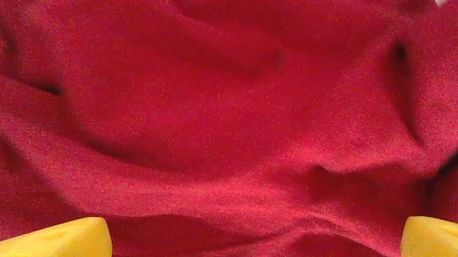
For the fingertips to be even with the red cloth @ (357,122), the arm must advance 0.060 m.
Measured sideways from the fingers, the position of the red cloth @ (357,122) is 0.045 m right.
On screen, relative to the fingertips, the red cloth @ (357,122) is higher.
